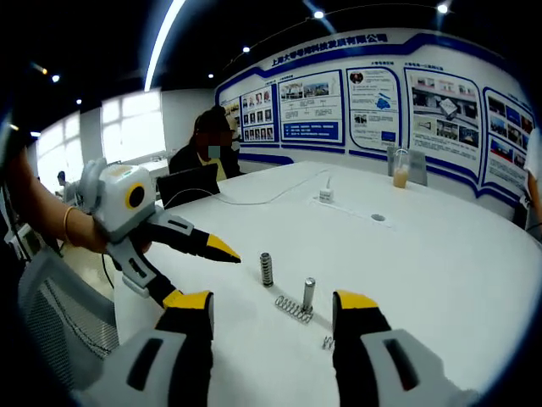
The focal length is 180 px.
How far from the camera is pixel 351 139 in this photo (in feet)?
6.544

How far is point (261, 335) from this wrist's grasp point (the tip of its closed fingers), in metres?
0.103

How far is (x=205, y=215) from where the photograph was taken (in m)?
0.488

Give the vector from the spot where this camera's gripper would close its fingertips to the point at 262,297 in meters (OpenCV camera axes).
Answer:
(-0.021, 0.062, 0.106)

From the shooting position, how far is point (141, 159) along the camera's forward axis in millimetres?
3470

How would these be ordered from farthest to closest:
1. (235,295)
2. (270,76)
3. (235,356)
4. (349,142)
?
(270,76), (349,142), (235,295), (235,356)

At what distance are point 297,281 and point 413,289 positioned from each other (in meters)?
0.197

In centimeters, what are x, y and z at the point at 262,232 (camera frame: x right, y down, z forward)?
(-2.5, 5.1, 39.4)

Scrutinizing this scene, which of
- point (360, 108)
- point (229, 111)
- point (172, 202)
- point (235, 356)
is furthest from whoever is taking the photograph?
point (229, 111)

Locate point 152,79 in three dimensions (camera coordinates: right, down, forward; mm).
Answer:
(-2930, -3154, 2656)

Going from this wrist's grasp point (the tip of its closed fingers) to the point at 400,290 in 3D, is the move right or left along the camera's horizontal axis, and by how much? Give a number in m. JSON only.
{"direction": "right", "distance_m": 0.192}

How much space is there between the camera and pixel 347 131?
199.1cm

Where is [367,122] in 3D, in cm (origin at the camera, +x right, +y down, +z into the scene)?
(112.0, -104.8, 174.5)

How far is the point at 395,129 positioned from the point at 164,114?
4867 mm

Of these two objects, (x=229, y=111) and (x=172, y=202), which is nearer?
(x=172, y=202)

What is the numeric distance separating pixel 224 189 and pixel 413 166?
1634 millimetres

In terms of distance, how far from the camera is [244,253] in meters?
0.325

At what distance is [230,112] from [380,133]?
11.188 feet

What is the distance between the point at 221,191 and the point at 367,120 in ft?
6.426

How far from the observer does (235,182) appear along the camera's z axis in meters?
0.789

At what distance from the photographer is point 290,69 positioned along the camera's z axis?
7.178 feet

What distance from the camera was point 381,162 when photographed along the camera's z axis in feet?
5.954

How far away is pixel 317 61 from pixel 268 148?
6.065 ft

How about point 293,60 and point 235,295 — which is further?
point 293,60

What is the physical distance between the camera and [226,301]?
22.3 cm

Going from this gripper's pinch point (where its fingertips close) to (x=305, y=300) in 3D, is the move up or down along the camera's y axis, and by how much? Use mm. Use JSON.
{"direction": "down", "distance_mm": 48}
